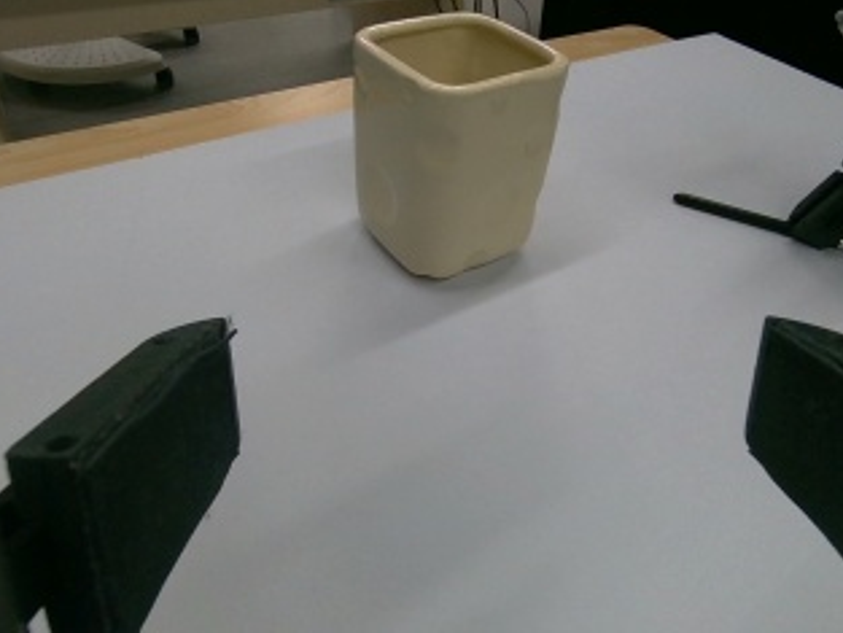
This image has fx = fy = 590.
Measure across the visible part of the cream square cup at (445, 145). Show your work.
Real size ≈ 9.6 cm
Edges: (356, 145), (550, 145)
Size in pixels = 550 - 356 = 194 px
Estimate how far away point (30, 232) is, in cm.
31.8
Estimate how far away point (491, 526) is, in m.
0.217
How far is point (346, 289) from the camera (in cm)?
30.3
